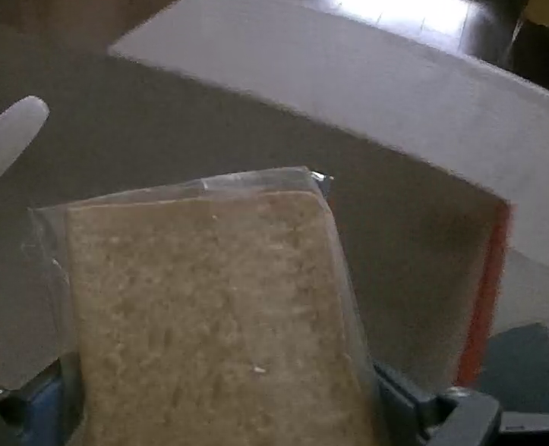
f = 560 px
From the viewpoint of this photo, the spot at (333, 304) is 13cm away.
In this image, the depth of the spot at (107, 142) is roughly 29cm.
Measured point to point, the spot at (387, 315) and the spot at (329, 26) are 27cm apart.
The camera's distance to the spot at (358, 202) is greater than its distance to the spot at (62, 246) by 11cm.
Measured from the camera, the farther of the spot at (387, 315) and the spot at (329, 26) is the spot at (329, 26).
The distance from the camera to the spot at (237, 170) is 27cm.
